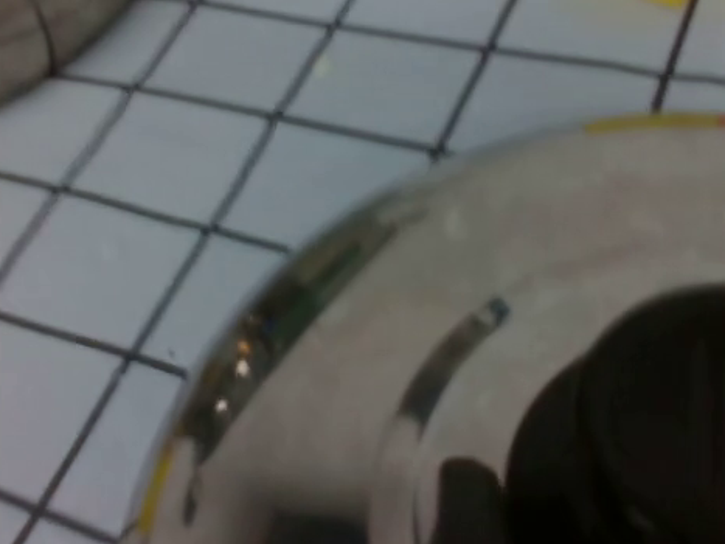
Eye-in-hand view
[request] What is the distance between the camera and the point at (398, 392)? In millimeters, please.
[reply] Around 179 mm.
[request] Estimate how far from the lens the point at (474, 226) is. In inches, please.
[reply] It's 7.7 in away.
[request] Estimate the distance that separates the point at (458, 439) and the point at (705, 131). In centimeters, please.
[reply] Just about 8.1 cm.
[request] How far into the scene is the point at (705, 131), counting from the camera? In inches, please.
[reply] That's 7.6 in.
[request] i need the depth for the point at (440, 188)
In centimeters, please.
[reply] Maybe 20.7 cm.
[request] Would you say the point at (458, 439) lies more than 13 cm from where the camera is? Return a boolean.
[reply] true
